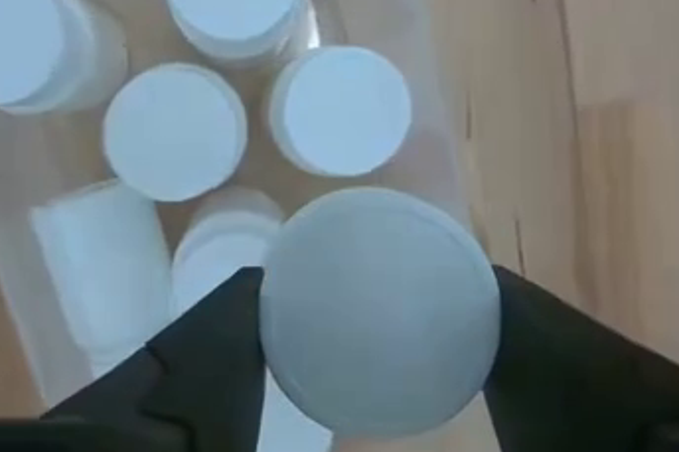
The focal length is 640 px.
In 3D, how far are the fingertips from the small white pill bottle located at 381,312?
18 millimeters.

